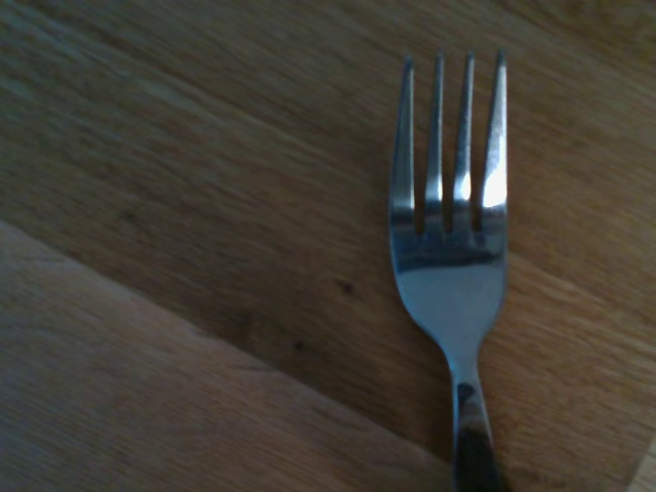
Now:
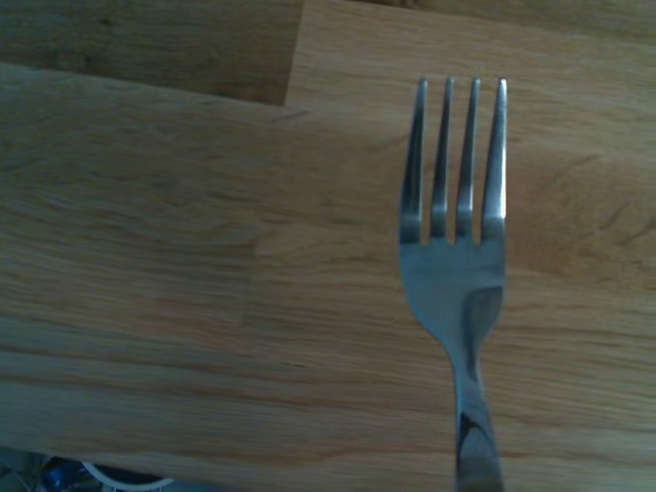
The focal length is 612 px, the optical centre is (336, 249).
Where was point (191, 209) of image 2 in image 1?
out of view
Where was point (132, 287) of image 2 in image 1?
out of view
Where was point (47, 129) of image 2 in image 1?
[202, 455]
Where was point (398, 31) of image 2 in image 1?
out of view
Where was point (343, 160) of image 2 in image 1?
out of view
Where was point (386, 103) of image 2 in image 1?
out of view
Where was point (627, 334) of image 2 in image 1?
out of view
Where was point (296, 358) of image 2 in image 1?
out of view
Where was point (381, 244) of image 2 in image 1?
out of view
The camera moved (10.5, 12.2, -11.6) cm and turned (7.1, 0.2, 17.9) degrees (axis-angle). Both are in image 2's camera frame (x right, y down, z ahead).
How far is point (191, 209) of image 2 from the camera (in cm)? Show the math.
Match in image 1: out of view, so can't triangulate
Depth by eye ≈ 24.6 cm
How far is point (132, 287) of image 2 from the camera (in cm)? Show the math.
Match in image 1: out of view, so can't triangulate
Depth by eye ≈ 24.2 cm
